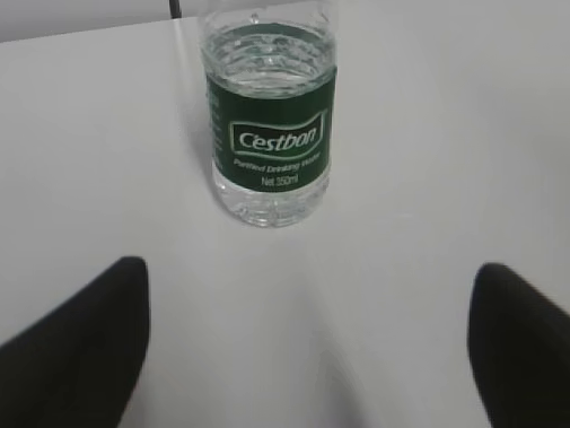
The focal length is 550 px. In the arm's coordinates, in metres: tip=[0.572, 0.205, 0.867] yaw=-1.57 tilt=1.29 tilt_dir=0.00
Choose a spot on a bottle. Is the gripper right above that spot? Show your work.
Bottle: pixel (271, 112)
Going straight down, the gripper lands: below the image
Gap right in the image: about -0.017 m
Gap up in the image: about 0.107 m
Image right, in the arm's axes = (cos(yaw), sin(yaw)) = (cos(-1.57), sin(-1.57)) = (0.001, -1.000)
Image up, in the arm's axes = (-sin(yaw), cos(yaw)) = (1.000, 0.001)
Move = gap right * image right + gap up * image up = -0.017 * (0.001, -1.000) + 0.107 * (1.000, 0.001) = (0.107, 0.017) m
Goal = tip + move = (0.572, 0.205) + (0.107, 0.017) = (0.679, 0.222) m
Distance to move = sqrt(0.107^2 + 0.017^2) = 0.108 m
Lined up (within 0.02 m)? 0.108 >= 0.02, so no
